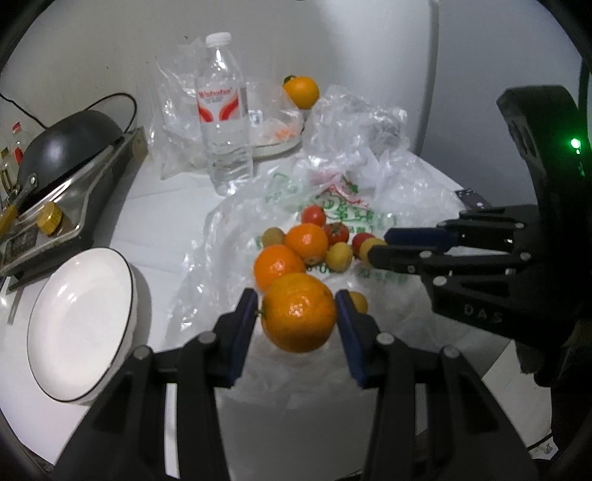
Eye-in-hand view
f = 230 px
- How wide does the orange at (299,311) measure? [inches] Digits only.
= 1.5
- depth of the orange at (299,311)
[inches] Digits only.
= 4.0
